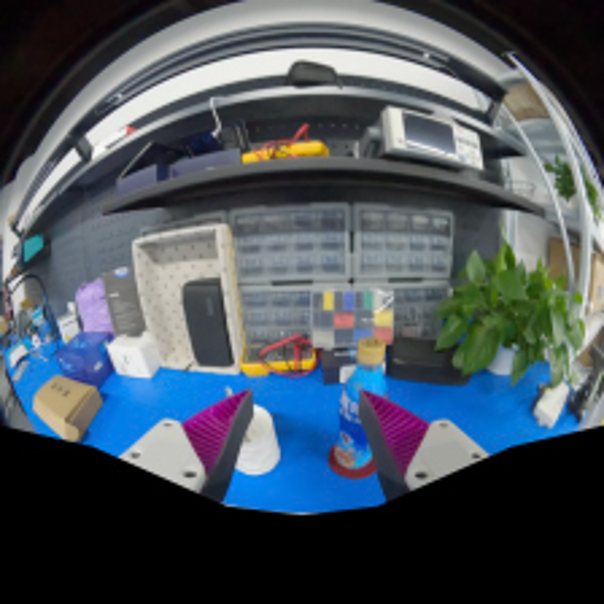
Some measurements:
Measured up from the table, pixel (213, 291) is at 21 centimetres.
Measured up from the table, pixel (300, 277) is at 21 centimetres.
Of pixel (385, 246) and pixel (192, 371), pixel (192, 371) is lower.
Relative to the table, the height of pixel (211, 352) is 6 centimetres.
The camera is 34 centimetres above the table.
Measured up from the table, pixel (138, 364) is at 4 centimetres.
